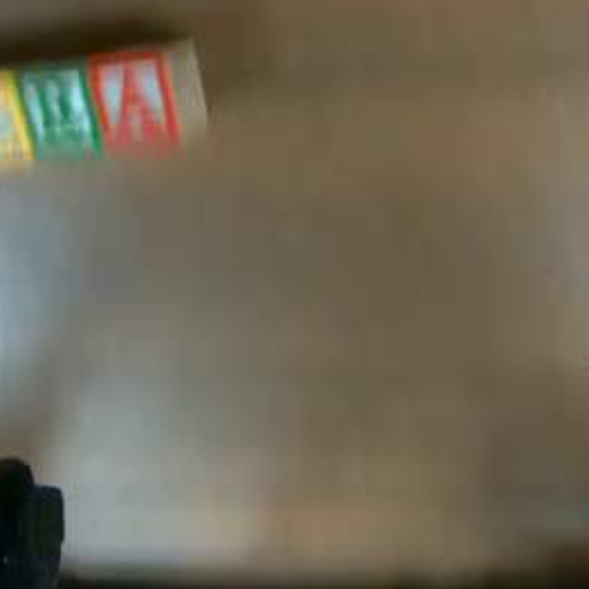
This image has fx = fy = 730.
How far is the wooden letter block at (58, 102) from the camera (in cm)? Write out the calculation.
Actual span ≈ 3.3 cm
Edges: (51, 67), (69, 155)
Apparent span = √((69 - 51)² + (155 - 67)²) = 90 px
Depth = focal length × actual span / apparent span = 730 × 3.3 / 90 = 26.8 cm
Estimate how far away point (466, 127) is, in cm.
28.2
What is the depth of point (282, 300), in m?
0.320
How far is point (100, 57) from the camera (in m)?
0.280
